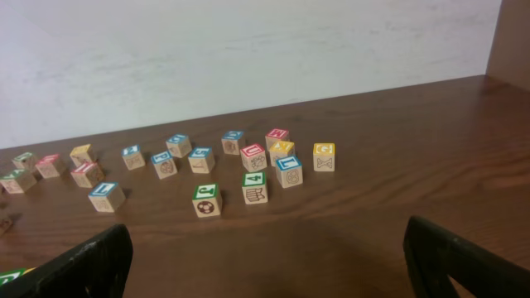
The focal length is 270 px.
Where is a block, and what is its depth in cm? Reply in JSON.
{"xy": [105, 195], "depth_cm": 36.2}
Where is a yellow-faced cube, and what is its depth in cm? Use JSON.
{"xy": [325, 149], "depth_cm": 38.9}
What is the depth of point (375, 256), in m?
0.27
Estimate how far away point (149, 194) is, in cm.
40.0
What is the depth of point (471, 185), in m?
0.33
